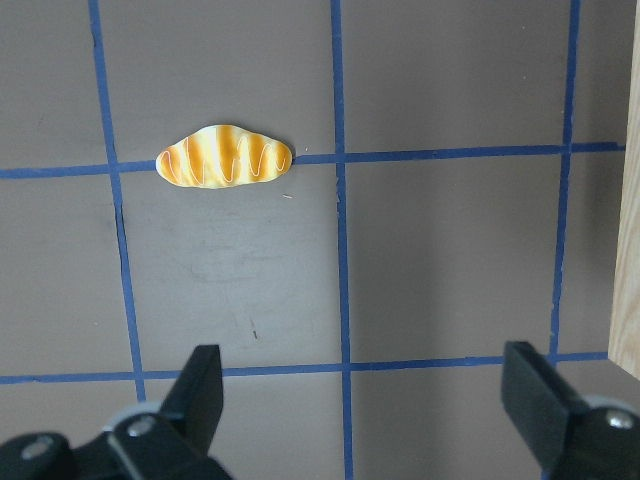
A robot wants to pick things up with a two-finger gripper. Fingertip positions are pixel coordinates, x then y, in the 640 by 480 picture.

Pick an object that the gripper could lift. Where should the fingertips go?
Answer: [[220, 114], [229, 195]]

